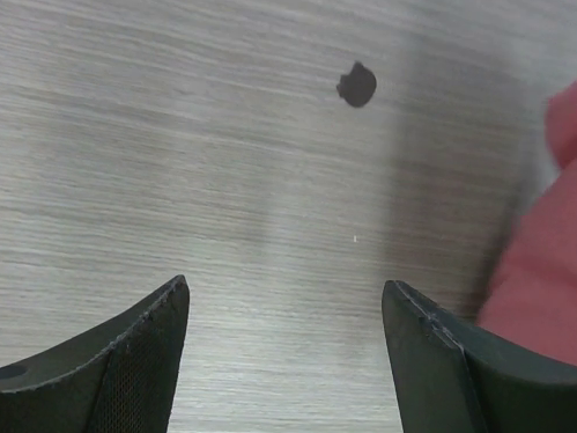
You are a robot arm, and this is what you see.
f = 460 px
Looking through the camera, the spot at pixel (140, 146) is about 279 mm away.
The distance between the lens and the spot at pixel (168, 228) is 286 mm.
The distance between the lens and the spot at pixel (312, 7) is 298 mm.
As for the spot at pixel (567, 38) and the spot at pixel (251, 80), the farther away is the spot at pixel (567, 38).
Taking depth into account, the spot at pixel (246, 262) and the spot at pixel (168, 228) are 54 mm apart.
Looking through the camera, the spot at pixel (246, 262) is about 299 mm away.
